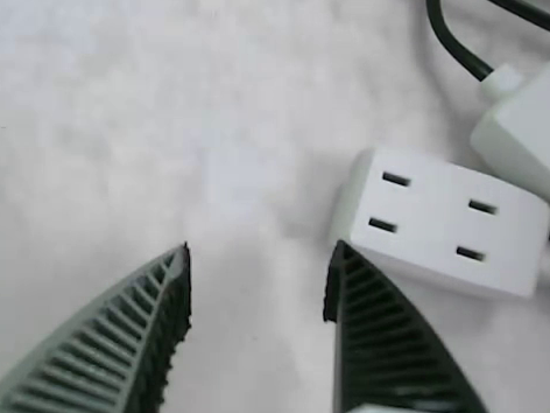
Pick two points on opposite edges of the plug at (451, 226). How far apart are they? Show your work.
Real size ≈ 3.0 cm
Endpoints: (435, 283), (469, 169)
Size in the image = sqrt((469 - 435)^2 + (283 - 169)^2) = 119 px
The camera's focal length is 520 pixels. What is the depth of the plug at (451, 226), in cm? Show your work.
Depth = focal length * real size / size in the image = 520 * 3.0 / 119 = 13.1 cm
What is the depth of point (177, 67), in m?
0.175
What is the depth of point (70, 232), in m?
0.168
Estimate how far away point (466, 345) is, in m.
0.141
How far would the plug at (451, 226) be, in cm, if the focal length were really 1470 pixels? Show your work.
Depth = focal length * real size / size in the image = 1470 * 3.0 / 119 = 37.1 cm
